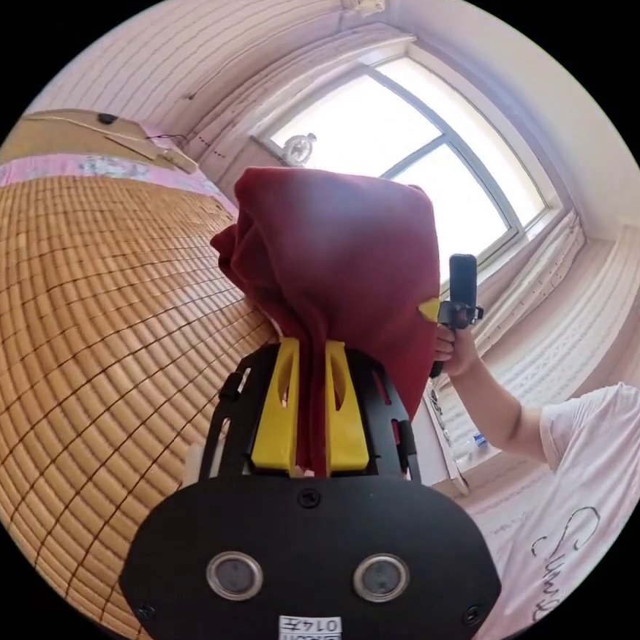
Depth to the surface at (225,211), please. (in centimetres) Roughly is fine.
About 79 centimetres.

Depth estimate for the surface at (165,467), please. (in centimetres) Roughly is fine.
About 15 centimetres.

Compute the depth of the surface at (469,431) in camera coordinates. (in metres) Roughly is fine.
About 0.84 metres.

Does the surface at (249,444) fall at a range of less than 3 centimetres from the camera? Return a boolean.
False

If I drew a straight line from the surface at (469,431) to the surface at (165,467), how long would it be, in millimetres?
About 1273 millimetres.

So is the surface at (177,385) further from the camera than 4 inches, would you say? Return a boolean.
True

